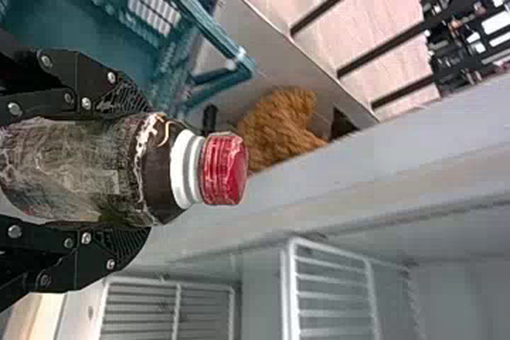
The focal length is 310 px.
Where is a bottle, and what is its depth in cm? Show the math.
Location: (123, 170)
Endpoints: (121, 119), (121, 223)
Apparent span = 223 - 119 = 104 px
True span ≈ 5.0 cm
Depth = focal length × true span / apparent span = 310 × 5.0 / 104 = 14.9 cm
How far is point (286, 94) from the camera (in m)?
1.17
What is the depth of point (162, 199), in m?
0.14
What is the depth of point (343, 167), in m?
0.23
